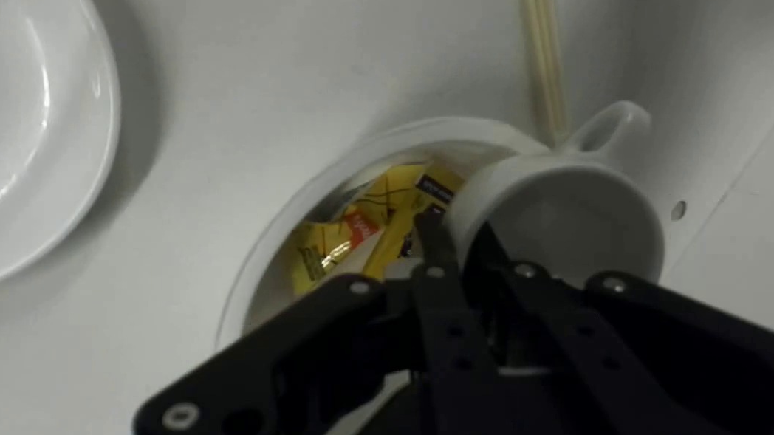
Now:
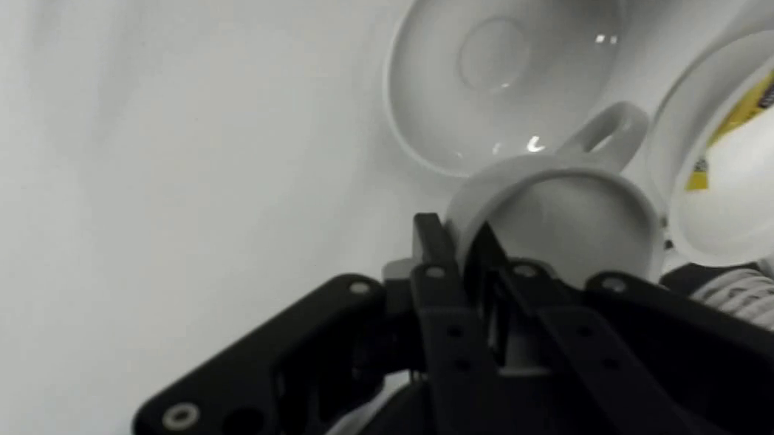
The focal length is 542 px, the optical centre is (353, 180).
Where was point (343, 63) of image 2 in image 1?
out of view
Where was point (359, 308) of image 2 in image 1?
on the gripper
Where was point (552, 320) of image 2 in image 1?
on the gripper
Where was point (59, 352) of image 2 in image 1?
out of view
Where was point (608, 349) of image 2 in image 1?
on the gripper
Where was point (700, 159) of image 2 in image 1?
hidden
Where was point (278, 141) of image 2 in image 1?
out of view
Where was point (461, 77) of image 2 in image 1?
out of view
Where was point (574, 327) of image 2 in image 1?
on the gripper
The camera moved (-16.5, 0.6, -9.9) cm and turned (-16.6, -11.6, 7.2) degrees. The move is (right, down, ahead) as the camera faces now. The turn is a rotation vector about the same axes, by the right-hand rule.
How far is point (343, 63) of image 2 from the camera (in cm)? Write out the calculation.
Same point in image 1: out of view, so can't triangulate
Estimated depth ≈ 24.3 cm
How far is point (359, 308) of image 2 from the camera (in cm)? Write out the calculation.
Same point in image 1: it moves with the camera, so can't triangulate
Estimated depth ≈ 11.2 cm
